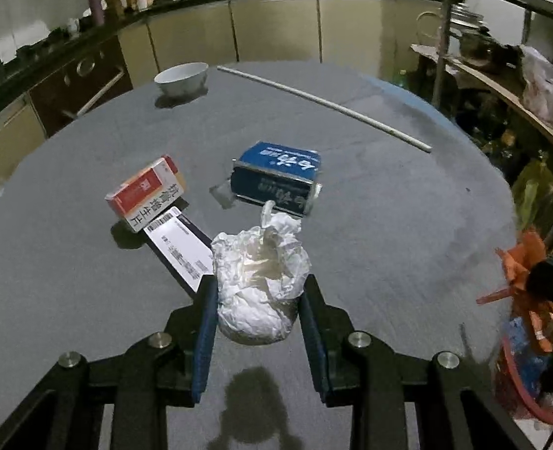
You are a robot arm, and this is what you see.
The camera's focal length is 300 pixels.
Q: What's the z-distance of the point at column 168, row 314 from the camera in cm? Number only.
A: 25.3
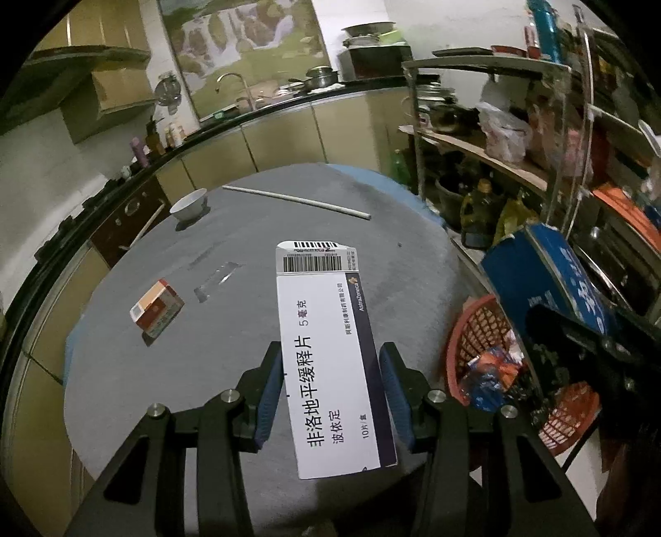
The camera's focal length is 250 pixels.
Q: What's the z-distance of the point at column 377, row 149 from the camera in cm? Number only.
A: 146.0
